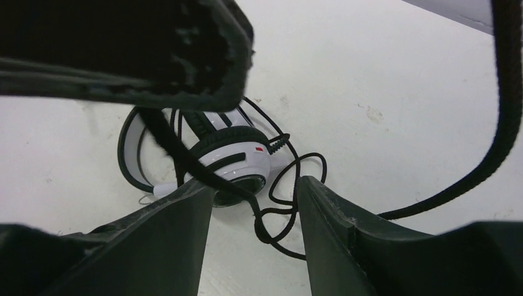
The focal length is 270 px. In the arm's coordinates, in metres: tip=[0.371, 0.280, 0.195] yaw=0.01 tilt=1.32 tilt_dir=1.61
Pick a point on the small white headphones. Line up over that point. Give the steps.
Small white headphones: pixel (235, 150)
Where the gripper would land: (278, 229)
Offset right in the image ≈ -0.032 m
Offset up in the image ≈ 0.060 m
Image right, in the arm's axes = (cos(yaw), sin(yaw)) = (cos(0.01), sin(0.01)) = (1.000, 0.010)
Image up, in the arm's axes = (-sin(yaw), cos(yaw)) = (-0.010, 1.000)
Move = offset right × image right + offset up × image up = -0.032 × (1.000, 0.010) + 0.060 × (-0.010, 1.000) = (-0.033, 0.060) m
Goal = tip + move = (0.371, 0.280) + (-0.033, 0.060) = (0.338, 0.340) m
Length of the move = √((-0.033)² + 0.060²) = 0.068 m
Lined up to begin with (within 0.02 m)? 0.068 ≥ 0.02, so no
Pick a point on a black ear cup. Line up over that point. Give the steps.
Black ear cup: pixel (197, 120)
Where the gripper would land: (278, 229)
Offset right in the image ≈ -0.075 m
Offset up in the image ≈ 0.098 m
Image right, in the arm's axes = (cos(yaw), sin(yaw)) = (cos(0.01), sin(0.01)) = (1.000, 0.010)
Image up, in the arm's axes = (-sin(yaw), cos(yaw)) = (-0.010, 1.000)
Move = offset right × image right + offset up × image up = -0.075 × (1.000, 0.010) + 0.098 × (-0.010, 1.000) = (-0.076, 0.097) m
Goal = tip + move = (0.371, 0.280) + (-0.076, 0.097) = (0.295, 0.377) m
Length of the move = √((-0.076)² + 0.097²) = 0.123 m
Lined up to begin with (within 0.02 m)? 0.123 ≥ 0.02, so no
